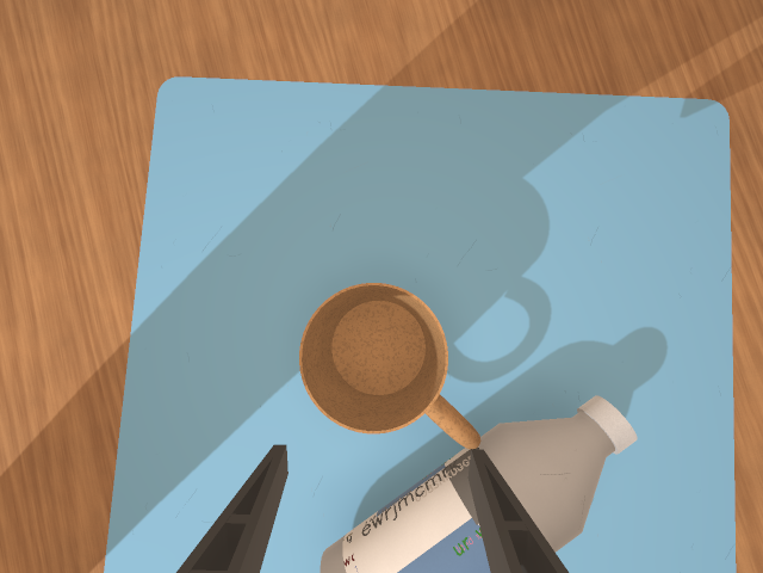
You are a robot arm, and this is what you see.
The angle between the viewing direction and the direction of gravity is 5 degrees.
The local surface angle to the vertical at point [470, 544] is 77 degrees.
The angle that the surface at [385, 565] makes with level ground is 38 degrees.
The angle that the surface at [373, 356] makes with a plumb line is 90 degrees.
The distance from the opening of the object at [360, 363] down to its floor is 8 centimeters.
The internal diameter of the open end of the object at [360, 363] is 7 centimeters.
